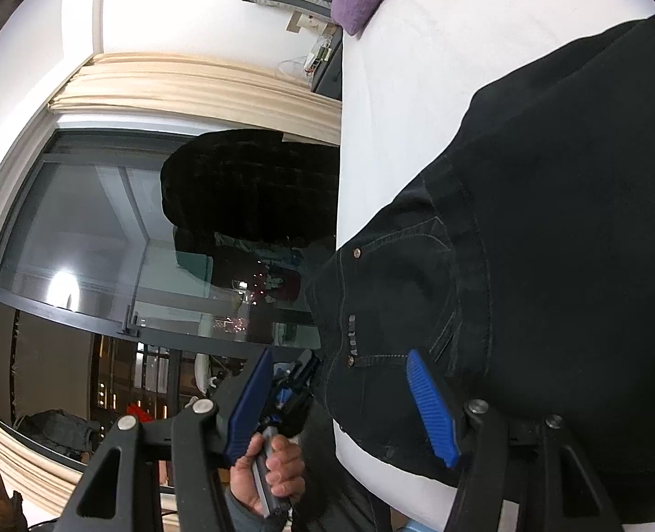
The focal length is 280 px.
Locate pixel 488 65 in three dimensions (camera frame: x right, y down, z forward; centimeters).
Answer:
(15.8, -20.5, 19.8)

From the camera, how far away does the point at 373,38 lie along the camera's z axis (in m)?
0.56

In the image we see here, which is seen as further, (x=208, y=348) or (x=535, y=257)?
(x=208, y=348)

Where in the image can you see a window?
(86, 236)

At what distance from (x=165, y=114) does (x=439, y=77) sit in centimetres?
179.9

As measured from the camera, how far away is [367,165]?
45.4cm

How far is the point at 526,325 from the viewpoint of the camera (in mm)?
105

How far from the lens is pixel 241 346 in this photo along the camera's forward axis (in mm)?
1502

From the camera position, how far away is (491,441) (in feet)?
0.19

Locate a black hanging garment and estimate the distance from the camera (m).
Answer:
[251, 191], 1.174 m

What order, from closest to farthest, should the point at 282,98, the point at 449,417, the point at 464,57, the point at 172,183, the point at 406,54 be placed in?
the point at 449,417 < the point at 464,57 < the point at 406,54 < the point at 172,183 < the point at 282,98

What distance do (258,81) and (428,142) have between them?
75.16 inches

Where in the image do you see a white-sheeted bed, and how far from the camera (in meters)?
(406, 77), 0.364 meters

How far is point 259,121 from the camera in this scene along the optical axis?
1555 millimetres

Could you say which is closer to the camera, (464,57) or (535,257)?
(535,257)

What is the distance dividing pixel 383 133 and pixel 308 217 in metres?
0.83

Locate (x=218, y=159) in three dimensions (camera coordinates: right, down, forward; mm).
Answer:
(-505, -495, 1183)

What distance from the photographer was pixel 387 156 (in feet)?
1.26

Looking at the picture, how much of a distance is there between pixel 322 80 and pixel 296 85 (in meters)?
0.20

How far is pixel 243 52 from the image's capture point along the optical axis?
1.89 metres
